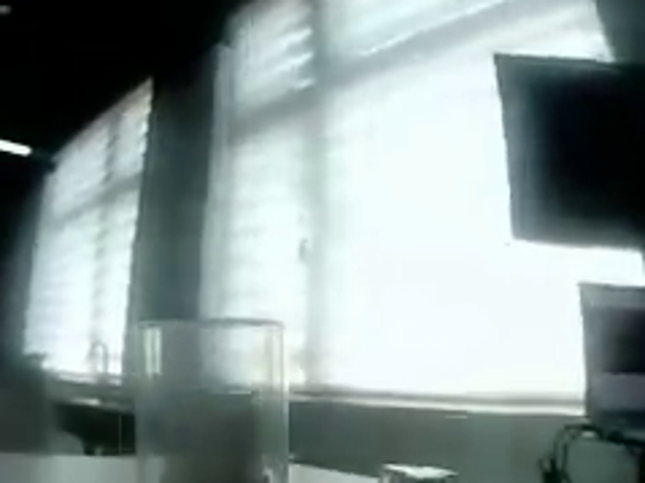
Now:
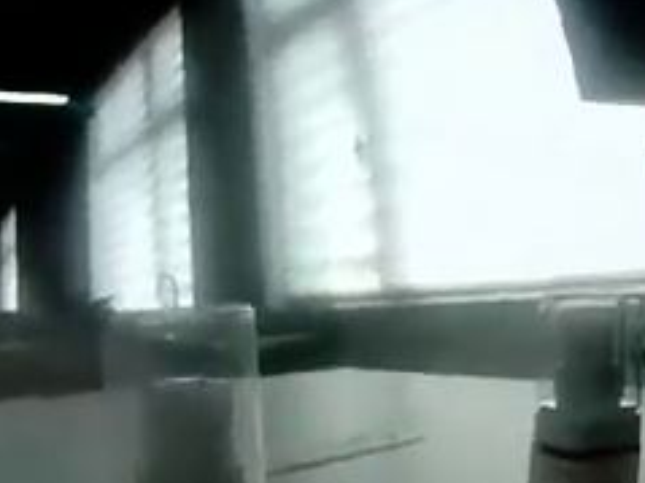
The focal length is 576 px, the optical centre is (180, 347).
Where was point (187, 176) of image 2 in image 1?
[133, 248]
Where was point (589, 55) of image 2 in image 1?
[528, 195]
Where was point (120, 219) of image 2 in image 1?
[62, 279]
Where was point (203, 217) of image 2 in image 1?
[143, 290]
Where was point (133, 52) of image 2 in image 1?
[101, 116]
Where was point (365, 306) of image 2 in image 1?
[286, 399]
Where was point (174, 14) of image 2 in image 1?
[146, 87]
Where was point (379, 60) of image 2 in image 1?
[334, 166]
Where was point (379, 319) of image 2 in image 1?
[296, 413]
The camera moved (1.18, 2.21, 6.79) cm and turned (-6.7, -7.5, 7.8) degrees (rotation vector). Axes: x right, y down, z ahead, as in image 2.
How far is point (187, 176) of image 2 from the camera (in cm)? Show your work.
In image 1: (133, 248)
Lens distortion: small
Without the rotation = (133, 248) rotated by (6.7, 7.5, -7.8) degrees = (190, 180)
Shift in y = 180 - 176 = 4 px, too small to triangulate
Depth by eye ~ 277.8 cm
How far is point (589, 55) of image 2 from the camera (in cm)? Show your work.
In image 1: (528, 195)
Lens distortion: too large to triangulate
Depth by eye ~ 61.2 cm
